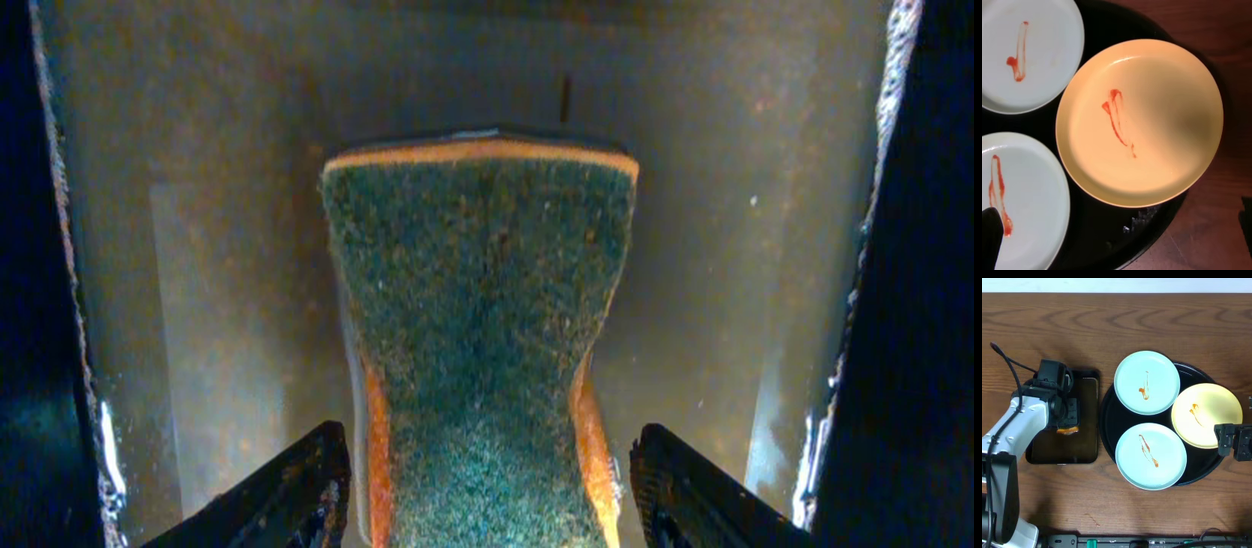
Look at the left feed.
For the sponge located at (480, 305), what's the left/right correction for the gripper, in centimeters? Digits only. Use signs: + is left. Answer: +0.1
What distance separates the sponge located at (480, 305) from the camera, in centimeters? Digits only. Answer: 8.2
